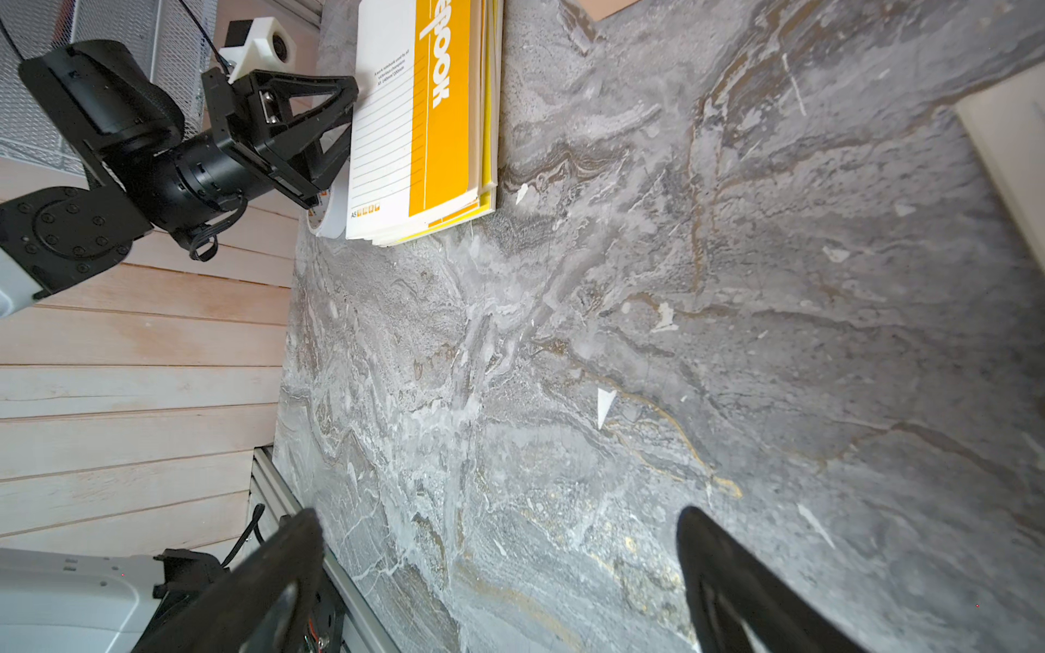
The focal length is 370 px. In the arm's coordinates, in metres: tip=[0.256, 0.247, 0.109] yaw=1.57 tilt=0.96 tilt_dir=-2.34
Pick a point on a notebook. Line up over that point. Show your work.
Notebook: at (424, 113)
Spot straight below the gripper: (662, 469)
Offset right in the picture ≈ -0.141 m
Offset up in the picture ≈ 0.213 m
Picture right, in the arm's axes = (cos(yaw), sin(yaw)) = (cos(1.57), sin(1.57)) = (0.001, 1.000)
Picture up, in the arm's axes = (-sin(yaw), cos(yaw)) = (-1.000, 0.001)
Move = offset right * picture right + offset up * picture up = -0.141 * (0.001, 1.000) + 0.213 * (-1.000, 0.001) = (-0.213, -0.141) m
Goal = tip + move = (0.256, 0.247) + (-0.213, -0.141) = (0.043, 0.106) m
Distance to move = sqrt((-0.213)^2 + (-0.141)^2) = 0.255 m
Lined up before the move (within 0.02 m)? 0.255 >= 0.02, so no
